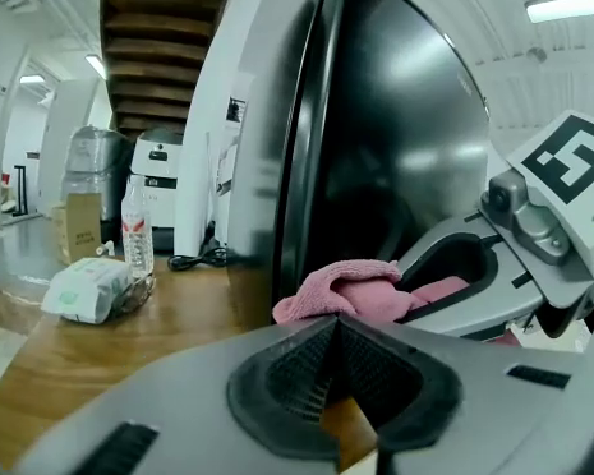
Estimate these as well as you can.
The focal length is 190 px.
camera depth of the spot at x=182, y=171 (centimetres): 102.4
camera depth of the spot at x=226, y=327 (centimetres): 29.3
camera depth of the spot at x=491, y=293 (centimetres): 8.0
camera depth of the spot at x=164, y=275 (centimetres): 44.7
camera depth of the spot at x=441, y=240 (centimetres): 13.5
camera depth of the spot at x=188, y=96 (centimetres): 190.9
